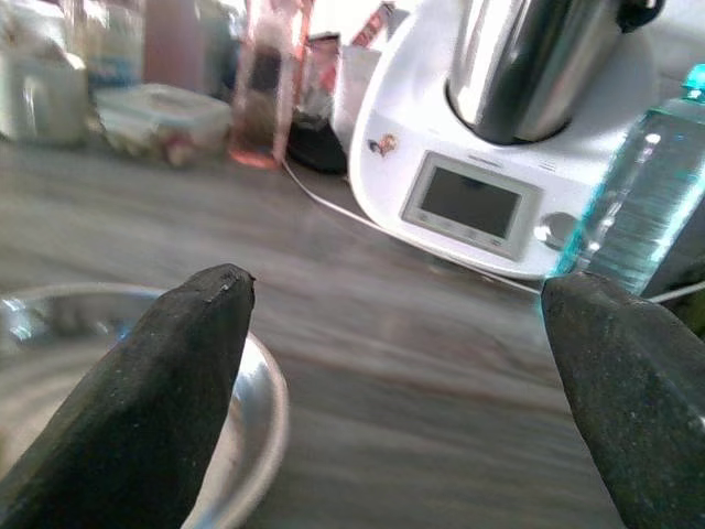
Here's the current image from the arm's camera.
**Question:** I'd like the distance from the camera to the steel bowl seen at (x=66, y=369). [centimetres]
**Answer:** about 21.2 centimetres

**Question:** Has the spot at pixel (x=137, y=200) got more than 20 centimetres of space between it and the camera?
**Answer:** yes

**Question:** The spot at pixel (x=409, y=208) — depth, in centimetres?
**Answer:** about 45.7 centimetres

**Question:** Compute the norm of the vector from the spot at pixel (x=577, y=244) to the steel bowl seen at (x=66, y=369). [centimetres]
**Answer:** about 37.7 centimetres

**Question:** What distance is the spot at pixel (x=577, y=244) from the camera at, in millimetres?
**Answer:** about 381 millimetres

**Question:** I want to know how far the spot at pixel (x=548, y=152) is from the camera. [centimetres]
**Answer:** about 47.1 centimetres

